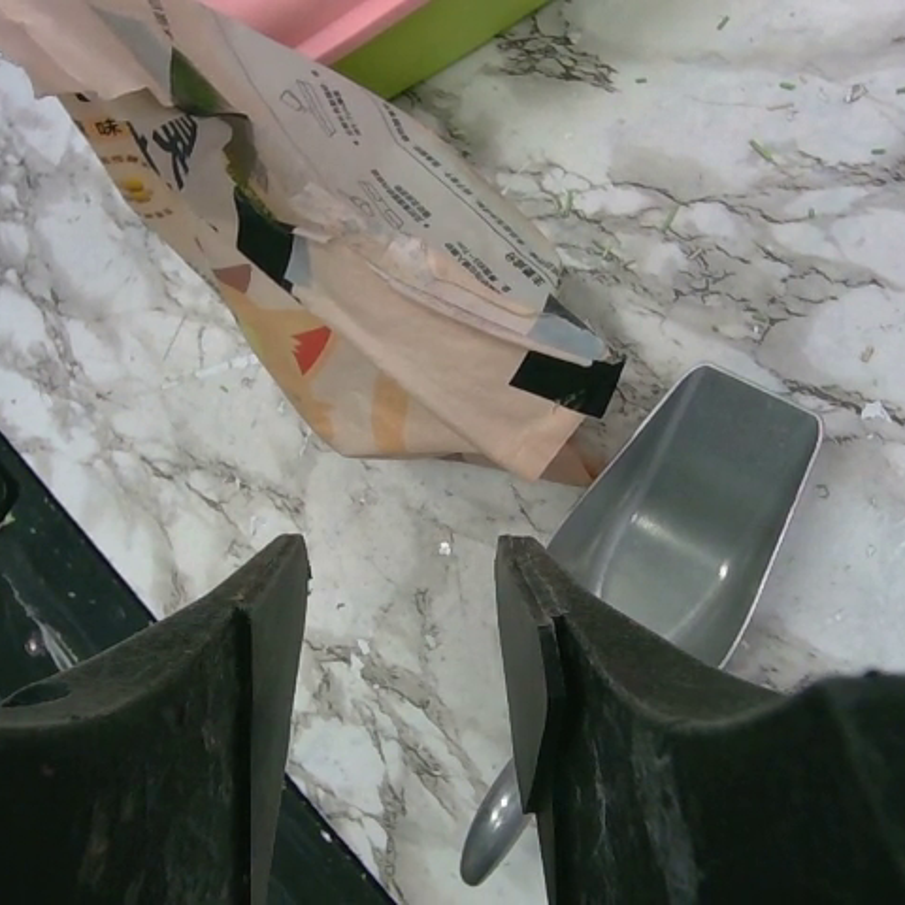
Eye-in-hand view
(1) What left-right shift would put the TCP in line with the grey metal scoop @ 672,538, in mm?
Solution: 110 mm right or so.
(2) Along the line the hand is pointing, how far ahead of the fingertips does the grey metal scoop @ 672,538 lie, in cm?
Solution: About 9 cm.
